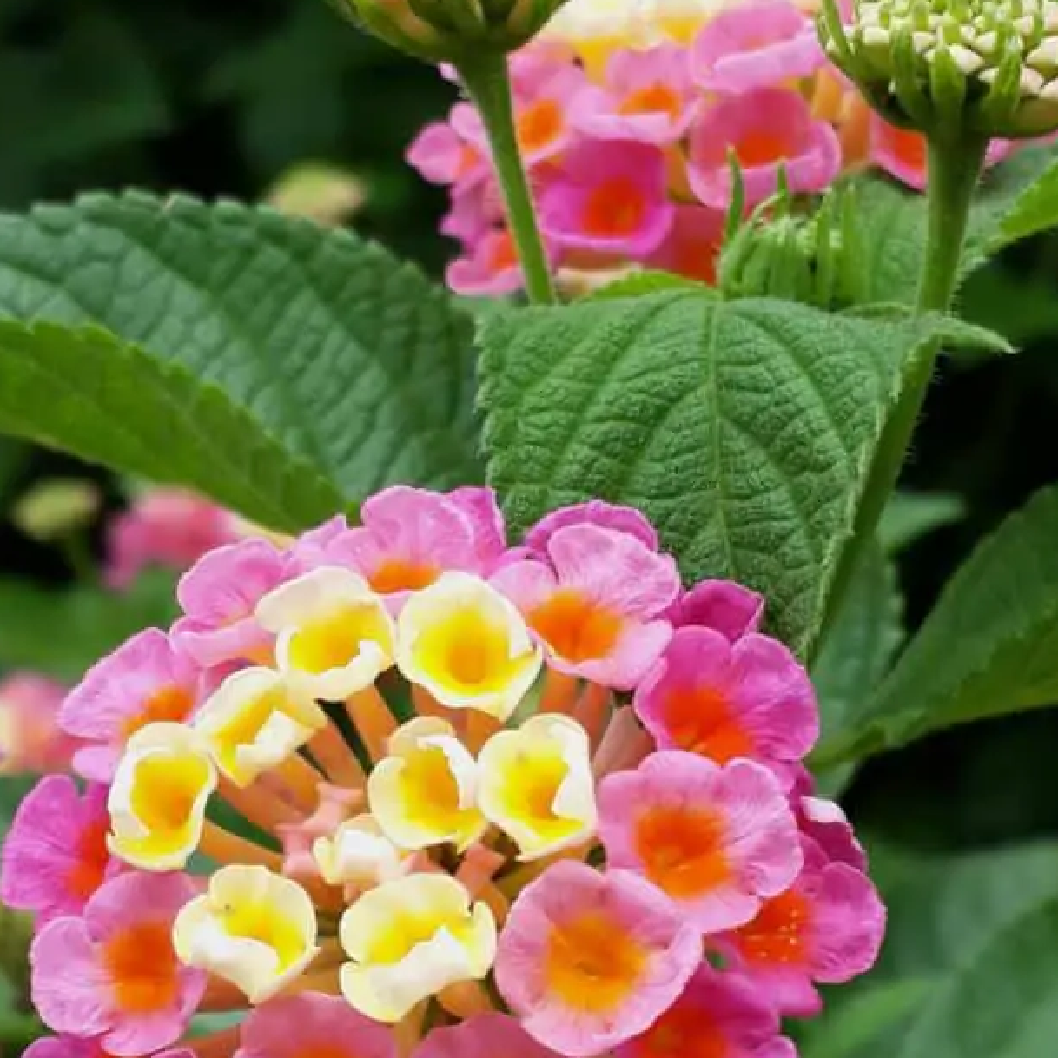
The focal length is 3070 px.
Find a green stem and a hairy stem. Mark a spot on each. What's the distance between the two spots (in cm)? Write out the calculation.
Green stem: at (918, 370), depth ≈ 13.5 cm
Hairy stem: at (509, 167), depth ≈ 14.4 cm
Difference in the image plane ≈ 2.1 cm
Depth difference = 14.4 − 13.5 = 0.9 cm
Straight-line distance = √(difference in the image plane² + depth difference²) = √(2.1² + 0.9²) = 2.3 cm
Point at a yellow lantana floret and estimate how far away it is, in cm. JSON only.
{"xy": [412, 944], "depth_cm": 12.3}
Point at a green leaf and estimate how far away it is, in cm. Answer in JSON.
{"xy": [697, 428], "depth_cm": 13.0}
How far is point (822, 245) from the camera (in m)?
0.138
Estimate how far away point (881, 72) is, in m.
0.129
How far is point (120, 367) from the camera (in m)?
0.139
